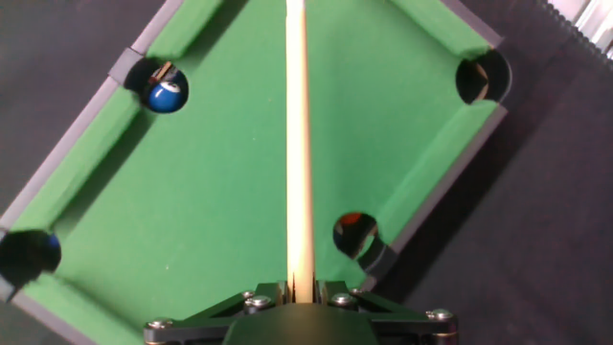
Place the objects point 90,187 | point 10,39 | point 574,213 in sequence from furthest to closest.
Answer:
1. point 574,213
2. point 10,39
3. point 90,187

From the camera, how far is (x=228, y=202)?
314mm

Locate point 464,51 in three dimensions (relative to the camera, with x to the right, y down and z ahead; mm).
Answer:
(109, -83, 306)

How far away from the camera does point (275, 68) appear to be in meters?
0.310

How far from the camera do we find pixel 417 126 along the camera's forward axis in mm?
320

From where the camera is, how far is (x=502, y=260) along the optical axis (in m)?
0.387

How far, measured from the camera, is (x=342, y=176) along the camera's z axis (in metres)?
0.319

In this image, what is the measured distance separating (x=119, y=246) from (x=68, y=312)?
0.052m

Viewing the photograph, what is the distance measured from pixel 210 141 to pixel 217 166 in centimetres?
1.9

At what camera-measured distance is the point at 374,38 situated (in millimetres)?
314

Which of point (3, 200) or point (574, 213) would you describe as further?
point (574, 213)

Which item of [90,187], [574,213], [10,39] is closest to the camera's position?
[90,187]

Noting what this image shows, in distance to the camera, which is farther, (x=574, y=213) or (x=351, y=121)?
(x=574, y=213)

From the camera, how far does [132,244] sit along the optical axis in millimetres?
310

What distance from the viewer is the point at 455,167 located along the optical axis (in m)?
0.308

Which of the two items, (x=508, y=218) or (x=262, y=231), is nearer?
(x=262, y=231)

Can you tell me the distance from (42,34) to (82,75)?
0.144 feet

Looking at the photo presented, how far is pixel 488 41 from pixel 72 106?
0.323 metres

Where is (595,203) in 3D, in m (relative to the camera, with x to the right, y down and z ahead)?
(0.257, 0.031, 0.391)

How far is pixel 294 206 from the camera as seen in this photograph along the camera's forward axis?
0.183 meters

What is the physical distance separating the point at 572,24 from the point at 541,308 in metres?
0.252

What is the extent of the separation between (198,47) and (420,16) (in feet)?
0.512

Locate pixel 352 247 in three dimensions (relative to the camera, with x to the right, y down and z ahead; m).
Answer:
(0.035, 0.063, 0.345)
